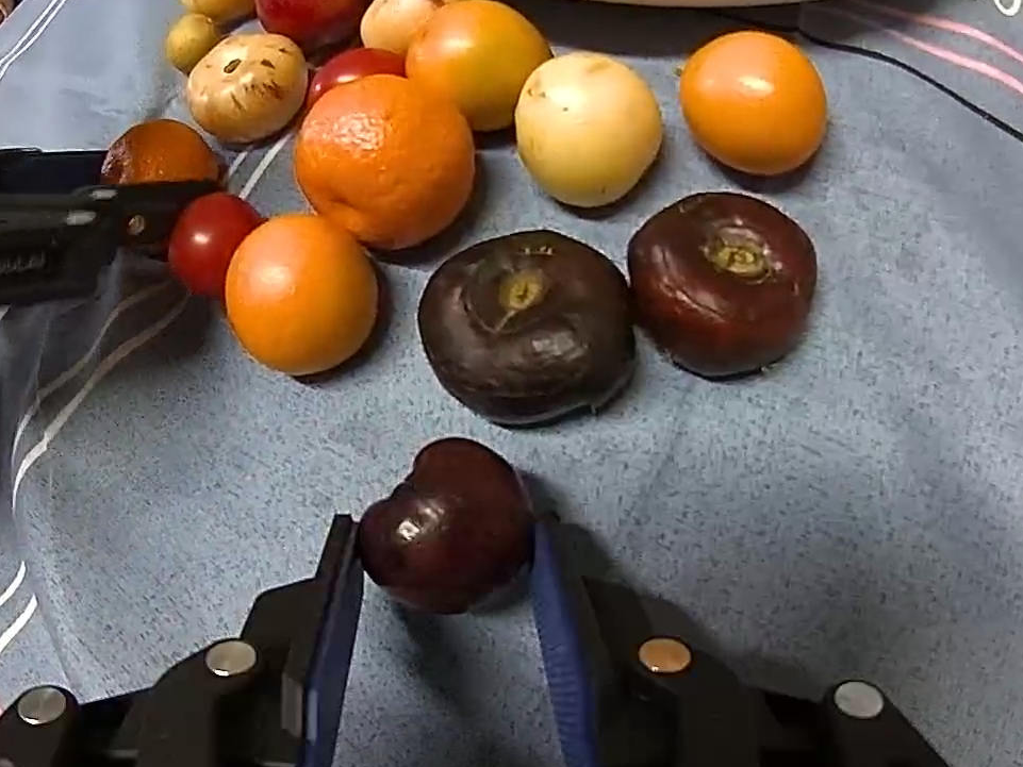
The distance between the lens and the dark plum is 108 mm.
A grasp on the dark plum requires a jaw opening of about 31 mm.
